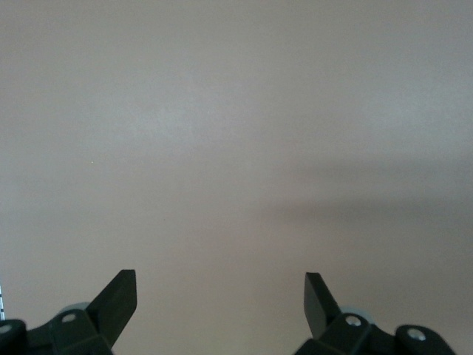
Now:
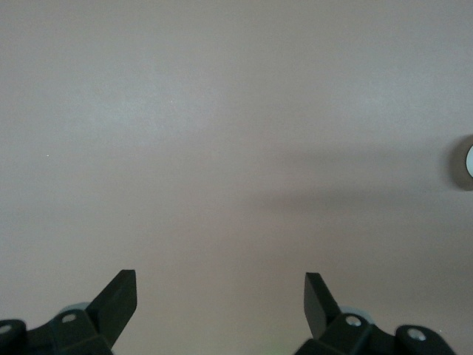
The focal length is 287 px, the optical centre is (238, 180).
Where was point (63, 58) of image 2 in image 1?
[109, 72]
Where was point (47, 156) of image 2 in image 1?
[91, 162]
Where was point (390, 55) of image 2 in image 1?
[424, 66]
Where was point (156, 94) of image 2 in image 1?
[193, 105]
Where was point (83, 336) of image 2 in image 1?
on the gripper
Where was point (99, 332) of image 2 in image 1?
on the gripper
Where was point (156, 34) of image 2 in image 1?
[195, 49]
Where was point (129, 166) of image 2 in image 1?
[166, 172]
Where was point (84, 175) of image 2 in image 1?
[124, 181]
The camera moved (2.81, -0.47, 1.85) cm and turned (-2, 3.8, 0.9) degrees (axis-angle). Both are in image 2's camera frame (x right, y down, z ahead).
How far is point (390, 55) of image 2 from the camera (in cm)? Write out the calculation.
In image 1: (424, 66)
Lens distortion: small
With the camera's turn undone = (424, 66) rotated by (2, -3.8, -0.9) degrees = (399, 56)
Shift in x = 399 - 390 = 9 px, too small to triangulate
Depth by eye ≈ 56.0 cm
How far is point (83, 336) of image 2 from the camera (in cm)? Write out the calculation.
In image 1: it moves with the camera, so can't triangulate
Depth by eye ≈ 9.8 cm
